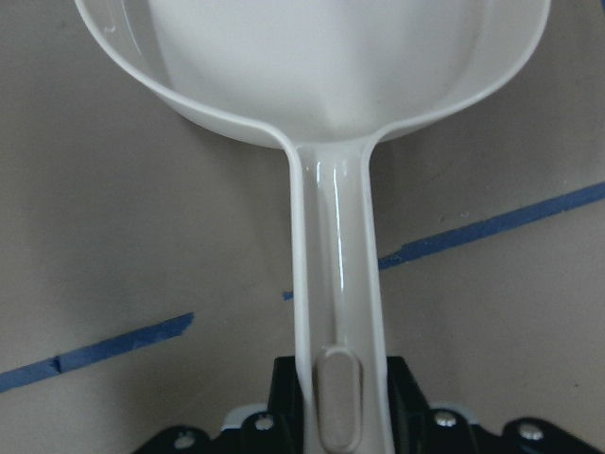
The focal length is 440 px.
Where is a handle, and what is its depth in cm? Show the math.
Pixel: (341, 355)
Opposite edges: (294, 302), (379, 296)
Size in the image = sqrt((379 - 294)^2 + (302 - 296)^2) = 85 px
True size: about 3.0 cm
Depth = focal length * true size / size in the image = 440 * 3.0 / 85 = 15.5 cm
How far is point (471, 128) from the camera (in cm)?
26.4
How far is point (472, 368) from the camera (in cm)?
26.2
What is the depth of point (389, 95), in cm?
25.2
